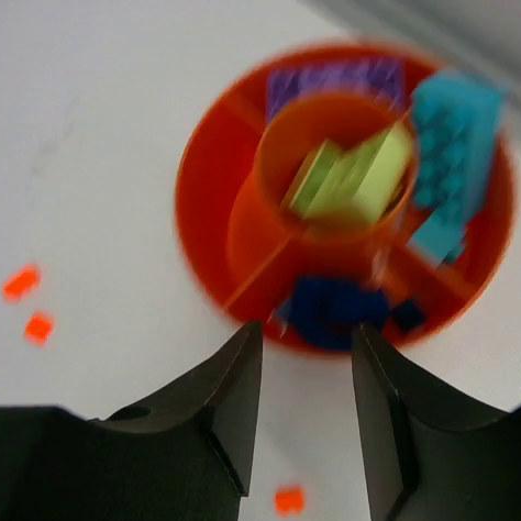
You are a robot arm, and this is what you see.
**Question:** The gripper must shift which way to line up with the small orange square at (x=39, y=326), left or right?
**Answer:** The small orange square at (x=39, y=326)? left.

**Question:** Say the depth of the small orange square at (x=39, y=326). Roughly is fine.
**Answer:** That's 29 cm.

